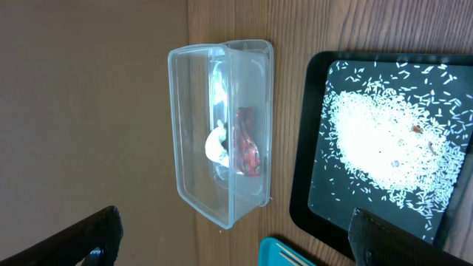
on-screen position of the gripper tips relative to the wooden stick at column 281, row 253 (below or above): above
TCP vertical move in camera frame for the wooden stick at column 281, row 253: down
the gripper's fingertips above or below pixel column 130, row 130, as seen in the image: below
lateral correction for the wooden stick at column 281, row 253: right
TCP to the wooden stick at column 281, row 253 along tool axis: 0.262m
